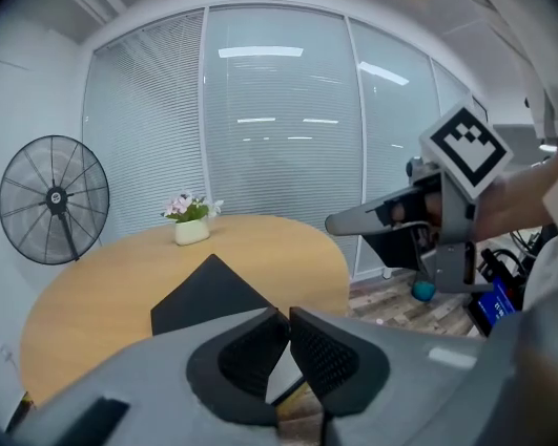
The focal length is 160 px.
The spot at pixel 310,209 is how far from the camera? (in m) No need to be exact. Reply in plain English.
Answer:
Estimated at 1.11 m.
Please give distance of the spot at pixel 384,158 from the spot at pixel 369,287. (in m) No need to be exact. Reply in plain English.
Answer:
Approximately 1.12 m.
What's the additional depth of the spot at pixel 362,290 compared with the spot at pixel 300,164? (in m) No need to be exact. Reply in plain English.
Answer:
0.22 m behind.
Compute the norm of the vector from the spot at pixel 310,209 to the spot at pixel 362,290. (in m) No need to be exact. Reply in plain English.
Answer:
My estimate is 0.87 m.
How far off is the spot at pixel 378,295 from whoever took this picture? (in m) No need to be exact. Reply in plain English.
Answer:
1.14 m, roughly.
